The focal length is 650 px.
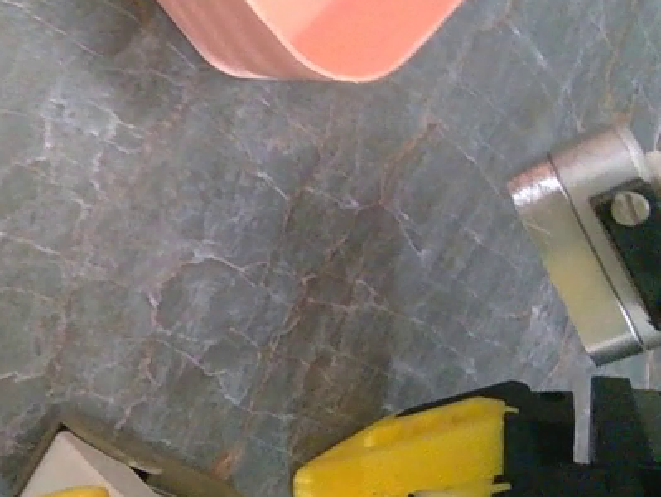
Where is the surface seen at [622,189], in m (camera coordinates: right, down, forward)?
(0.048, -0.010, 0.115)

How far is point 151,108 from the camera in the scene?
149mm

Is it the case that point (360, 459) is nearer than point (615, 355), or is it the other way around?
point (615, 355)

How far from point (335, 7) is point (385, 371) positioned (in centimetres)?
10.4

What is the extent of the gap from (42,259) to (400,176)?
104 millimetres

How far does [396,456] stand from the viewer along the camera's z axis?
0.173m

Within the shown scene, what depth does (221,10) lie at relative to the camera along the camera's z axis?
12.5 cm

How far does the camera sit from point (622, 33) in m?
0.252

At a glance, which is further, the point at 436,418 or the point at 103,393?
the point at 436,418

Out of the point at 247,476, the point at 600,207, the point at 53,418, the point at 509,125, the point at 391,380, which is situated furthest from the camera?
the point at 509,125

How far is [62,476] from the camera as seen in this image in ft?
0.382

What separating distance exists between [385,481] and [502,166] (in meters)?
0.108

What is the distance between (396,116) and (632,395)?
0.312 ft

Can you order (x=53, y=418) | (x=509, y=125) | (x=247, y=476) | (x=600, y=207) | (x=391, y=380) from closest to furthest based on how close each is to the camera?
(x=600, y=207), (x=53, y=418), (x=247, y=476), (x=391, y=380), (x=509, y=125)

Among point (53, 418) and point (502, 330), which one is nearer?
point (53, 418)

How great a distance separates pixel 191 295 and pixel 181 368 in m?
0.019

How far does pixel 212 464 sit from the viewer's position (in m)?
0.167

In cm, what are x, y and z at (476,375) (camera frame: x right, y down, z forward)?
(4.8, 4.3, 22.4)

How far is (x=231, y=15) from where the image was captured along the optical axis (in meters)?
0.124

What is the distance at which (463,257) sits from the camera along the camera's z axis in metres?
0.214

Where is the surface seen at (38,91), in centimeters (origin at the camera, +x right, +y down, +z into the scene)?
(-6.2, -3.3, 13.4)

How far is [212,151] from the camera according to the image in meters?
0.159

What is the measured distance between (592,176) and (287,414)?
0.103 m
